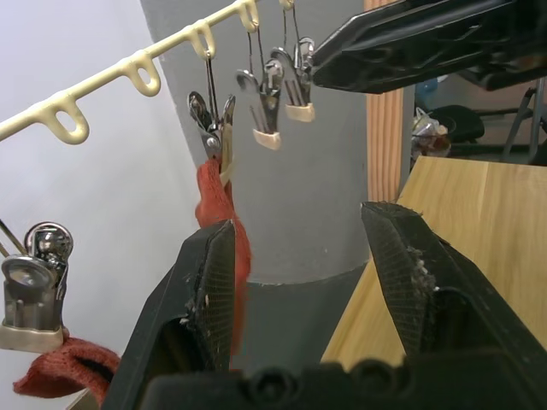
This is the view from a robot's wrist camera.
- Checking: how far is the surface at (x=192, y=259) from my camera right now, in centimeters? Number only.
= 7.6
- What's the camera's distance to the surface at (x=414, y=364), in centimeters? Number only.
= 5.5
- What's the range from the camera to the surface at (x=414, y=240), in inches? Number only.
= 3.0
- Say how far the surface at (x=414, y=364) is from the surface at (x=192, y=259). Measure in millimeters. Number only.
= 49
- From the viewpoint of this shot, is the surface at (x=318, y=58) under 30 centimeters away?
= Yes
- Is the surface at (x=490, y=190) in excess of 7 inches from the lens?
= Yes
